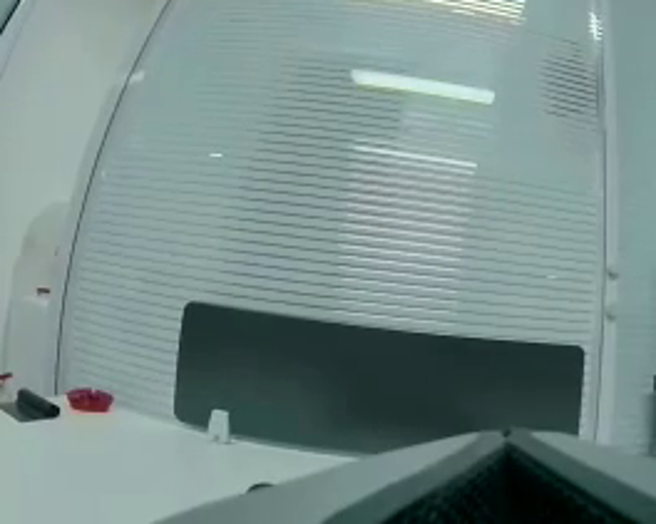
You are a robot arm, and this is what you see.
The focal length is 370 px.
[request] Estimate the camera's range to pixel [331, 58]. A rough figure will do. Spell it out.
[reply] Eighty-nine centimetres
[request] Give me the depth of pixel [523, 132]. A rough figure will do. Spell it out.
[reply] Seventy-five centimetres
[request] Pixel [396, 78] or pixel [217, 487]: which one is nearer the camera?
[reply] Pixel [217, 487]
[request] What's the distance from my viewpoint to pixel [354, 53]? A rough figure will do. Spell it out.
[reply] Eighty-eight centimetres
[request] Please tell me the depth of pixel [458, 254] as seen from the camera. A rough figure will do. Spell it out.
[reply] Seventy-three centimetres
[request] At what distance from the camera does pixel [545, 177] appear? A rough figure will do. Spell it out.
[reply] Seventy-two centimetres
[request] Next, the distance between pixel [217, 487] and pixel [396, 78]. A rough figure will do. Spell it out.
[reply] Eighty-seven centimetres
